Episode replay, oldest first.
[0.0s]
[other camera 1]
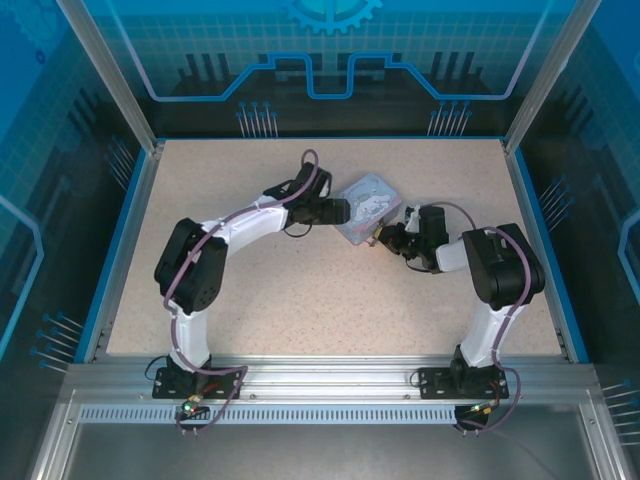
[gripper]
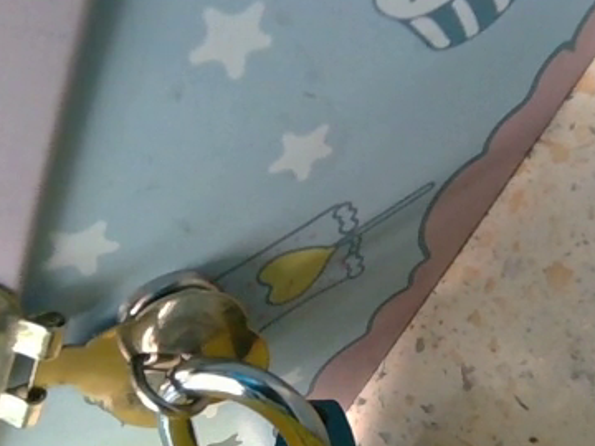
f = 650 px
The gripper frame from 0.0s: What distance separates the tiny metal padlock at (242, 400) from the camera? 2.9 inches
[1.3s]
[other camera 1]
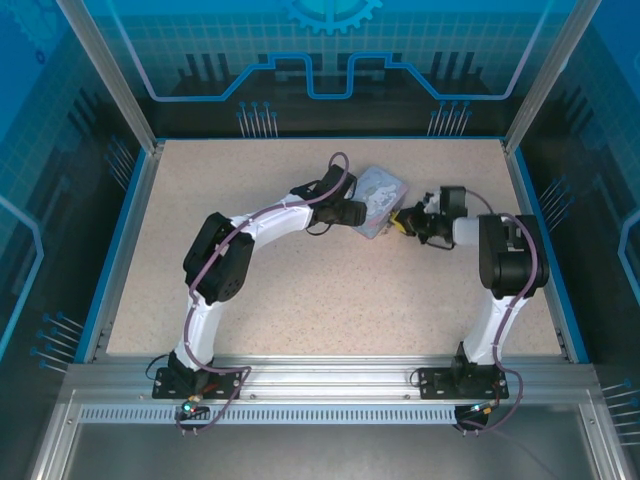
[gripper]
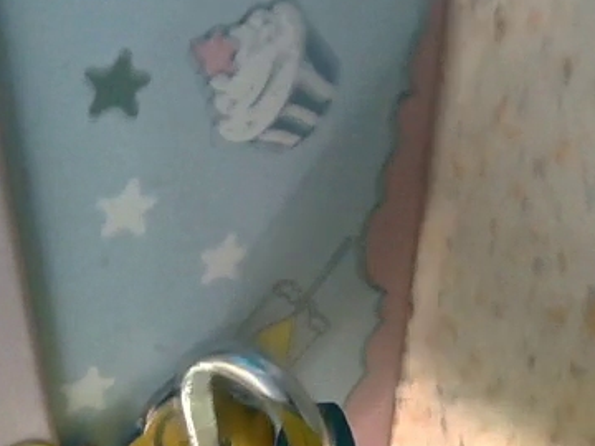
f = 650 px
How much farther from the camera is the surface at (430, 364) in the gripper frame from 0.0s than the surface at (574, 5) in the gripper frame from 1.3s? 1.0 inches
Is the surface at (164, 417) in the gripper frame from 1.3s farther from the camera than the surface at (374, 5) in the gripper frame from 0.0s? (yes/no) yes
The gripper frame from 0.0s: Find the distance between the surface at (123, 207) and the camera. 2.6 inches
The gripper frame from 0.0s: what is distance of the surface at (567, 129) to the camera 3.1 inches
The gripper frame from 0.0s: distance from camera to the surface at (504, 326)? 3.4 inches
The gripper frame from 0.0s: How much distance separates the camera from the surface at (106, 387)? 3.1 inches
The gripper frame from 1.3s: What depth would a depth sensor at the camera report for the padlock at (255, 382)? 3.2 inches
